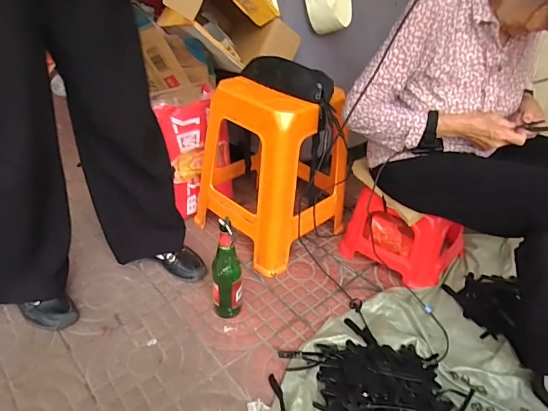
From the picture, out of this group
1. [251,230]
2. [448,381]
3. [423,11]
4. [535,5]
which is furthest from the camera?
[251,230]

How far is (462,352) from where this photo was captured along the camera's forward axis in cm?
94.1

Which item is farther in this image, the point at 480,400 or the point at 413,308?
the point at 413,308

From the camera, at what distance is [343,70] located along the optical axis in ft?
4.686

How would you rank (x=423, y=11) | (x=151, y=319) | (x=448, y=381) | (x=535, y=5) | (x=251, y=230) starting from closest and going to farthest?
1. (x=535, y=5)
2. (x=423, y=11)
3. (x=448, y=381)
4. (x=151, y=319)
5. (x=251, y=230)

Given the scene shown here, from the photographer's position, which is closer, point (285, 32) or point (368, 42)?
point (285, 32)

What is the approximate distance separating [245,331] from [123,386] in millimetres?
295

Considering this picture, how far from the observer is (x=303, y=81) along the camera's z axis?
101.1 cm

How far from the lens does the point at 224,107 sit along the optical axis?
1.050 m

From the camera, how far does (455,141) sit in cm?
90.6

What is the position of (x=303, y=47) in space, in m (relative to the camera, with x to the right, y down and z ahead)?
(0.100, -0.532, 1.349)

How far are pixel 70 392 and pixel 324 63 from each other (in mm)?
1209

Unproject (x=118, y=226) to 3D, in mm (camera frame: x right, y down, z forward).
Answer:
(-399, 53, 1028)

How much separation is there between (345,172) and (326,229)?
22.3 centimetres

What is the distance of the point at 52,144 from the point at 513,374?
1095mm

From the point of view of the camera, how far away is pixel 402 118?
87.4 centimetres

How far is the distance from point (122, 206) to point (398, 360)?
2.467 feet

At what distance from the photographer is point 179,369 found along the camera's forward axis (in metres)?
0.887

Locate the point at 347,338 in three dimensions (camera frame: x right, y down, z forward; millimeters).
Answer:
(173, 314, 942)

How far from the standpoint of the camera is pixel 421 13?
0.783m

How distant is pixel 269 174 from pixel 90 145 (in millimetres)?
420

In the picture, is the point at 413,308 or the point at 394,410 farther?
the point at 413,308

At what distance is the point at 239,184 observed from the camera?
134.7cm
